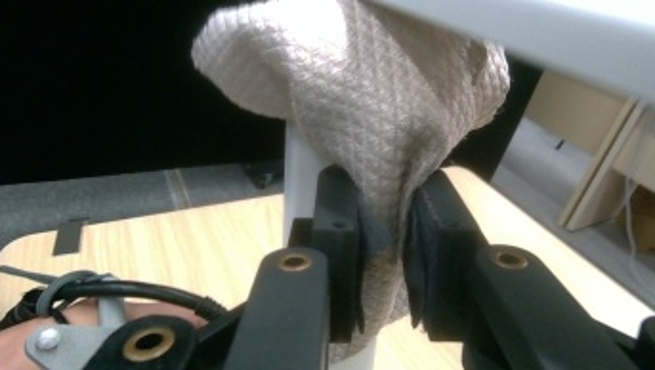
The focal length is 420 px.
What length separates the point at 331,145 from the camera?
9.1 centimetres

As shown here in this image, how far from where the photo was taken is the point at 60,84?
870mm

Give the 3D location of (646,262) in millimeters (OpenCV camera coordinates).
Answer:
(1288, 313, 1632)

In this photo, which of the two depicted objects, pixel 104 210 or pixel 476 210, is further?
pixel 104 210

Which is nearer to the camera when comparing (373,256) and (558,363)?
(558,363)

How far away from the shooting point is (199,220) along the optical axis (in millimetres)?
460

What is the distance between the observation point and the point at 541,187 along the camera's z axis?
80.49 inches

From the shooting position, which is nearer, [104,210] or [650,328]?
[650,328]

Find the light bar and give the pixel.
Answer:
[549, 16]

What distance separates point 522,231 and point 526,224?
22 mm

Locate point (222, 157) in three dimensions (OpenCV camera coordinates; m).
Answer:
(-0.282, -0.075, 1.127)

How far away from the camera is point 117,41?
86.8cm

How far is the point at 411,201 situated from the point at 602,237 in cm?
201.6

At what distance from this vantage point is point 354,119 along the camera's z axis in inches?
3.36

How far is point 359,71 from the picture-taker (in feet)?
0.27

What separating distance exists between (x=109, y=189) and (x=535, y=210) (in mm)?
1769

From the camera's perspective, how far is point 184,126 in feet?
3.36

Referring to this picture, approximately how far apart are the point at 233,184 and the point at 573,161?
194.5cm
